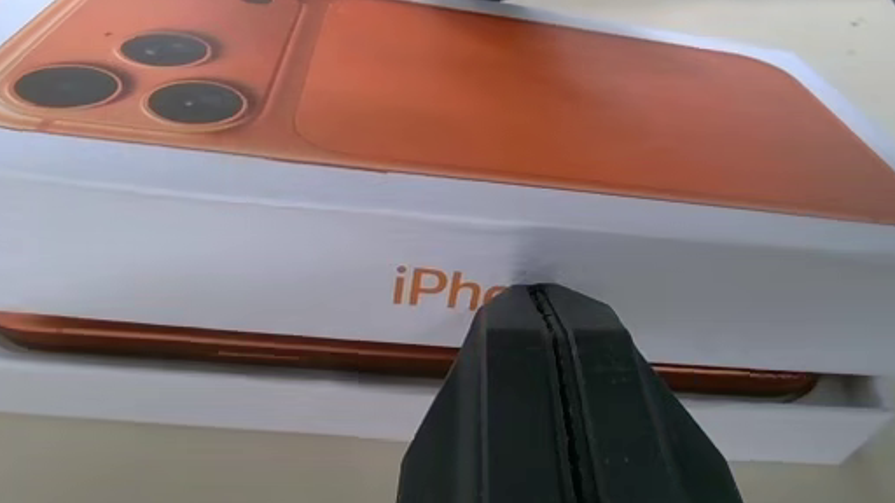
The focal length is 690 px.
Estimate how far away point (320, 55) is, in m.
0.12
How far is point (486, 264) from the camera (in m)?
0.09
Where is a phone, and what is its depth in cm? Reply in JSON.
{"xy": [161, 53], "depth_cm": 11.3}
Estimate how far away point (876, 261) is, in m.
0.10
